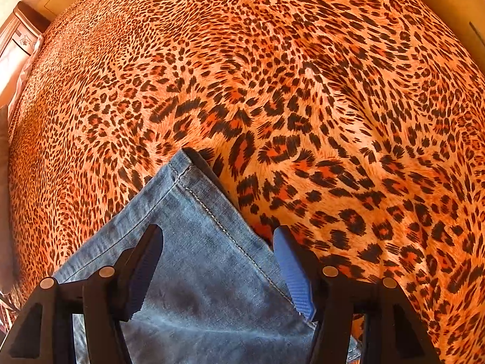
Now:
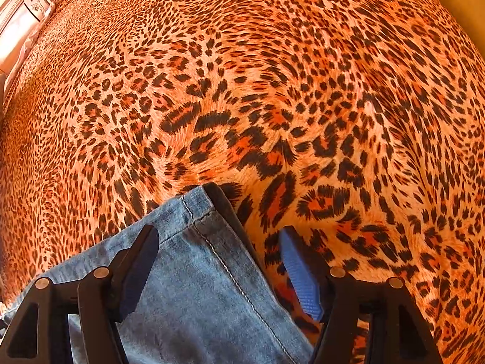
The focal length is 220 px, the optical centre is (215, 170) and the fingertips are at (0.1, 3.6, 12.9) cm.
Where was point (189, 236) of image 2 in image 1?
[177, 191]
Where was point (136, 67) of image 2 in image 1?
[126, 80]
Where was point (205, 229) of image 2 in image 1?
[187, 181]
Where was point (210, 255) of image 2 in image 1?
[195, 203]
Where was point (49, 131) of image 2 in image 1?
[58, 145]
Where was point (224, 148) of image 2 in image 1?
[198, 124]
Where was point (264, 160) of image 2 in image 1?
[228, 126]
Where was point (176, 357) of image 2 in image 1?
[177, 305]
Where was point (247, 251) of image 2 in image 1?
[222, 194]
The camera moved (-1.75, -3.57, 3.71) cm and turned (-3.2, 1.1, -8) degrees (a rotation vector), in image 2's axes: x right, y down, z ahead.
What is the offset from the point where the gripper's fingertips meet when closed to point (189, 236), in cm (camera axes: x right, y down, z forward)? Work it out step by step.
Match in image 1: (177, 191)
Lens distortion: small
With the camera's turn undone = (177, 191) rotated by (3.2, -1.1, 8) degrees = (171, 173)
Shift in y = 173 − 236 = -63 px
Pixels from centre = 173 − 170 = 3 px
Depth = (focal length × move down − pixels from centre × move ahead) ÷ shift = (220 × (-3.57) − 3 × 3.71) ÷ (-63) = (-785.4 − 11.13) ÷ (-63) = -796.53 ÷ (-63) = 12.6 cm
Right of the camera ≈ -1.6 cm
Down from the camera ≈ 3.9 cm
From the fingertips = (right, down, depth) − fingertips = (-1.6, 3.9, 12.6) − (0.1, 3.6, 12.9) = (-1.7, 0.3, -0.3) cm
Between the fingers? yes
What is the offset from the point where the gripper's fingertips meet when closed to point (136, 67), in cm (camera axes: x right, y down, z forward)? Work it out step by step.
Match in image 1: (126, 80)
Lens distortion: too large to triangulate
Depth by eye ≈ 19.5 cm
Right of the camera ≈ -8.0 cm
Down from the camera ≈ -10.5 cm
From the fingertips = (right, down, depth) − fingertips = (-8.0, -10.5, 19.5) − (0.1, 3.6, 12.9) = (-8.1, -14.1, 6.6) cm
Between the fingers? no
